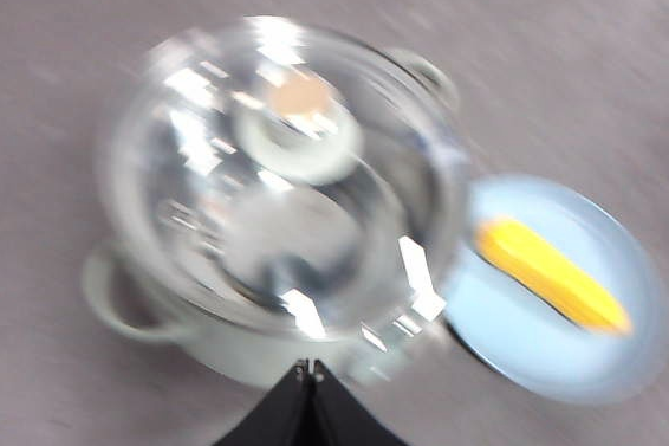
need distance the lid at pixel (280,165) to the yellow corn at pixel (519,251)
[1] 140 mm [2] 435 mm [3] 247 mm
[3]
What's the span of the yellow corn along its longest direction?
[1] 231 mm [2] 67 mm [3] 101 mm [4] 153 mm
[4]
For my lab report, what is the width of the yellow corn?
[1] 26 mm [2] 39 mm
[2]
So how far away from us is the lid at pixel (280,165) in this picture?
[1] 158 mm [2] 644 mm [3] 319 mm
[3]
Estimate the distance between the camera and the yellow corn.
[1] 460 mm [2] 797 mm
[1]
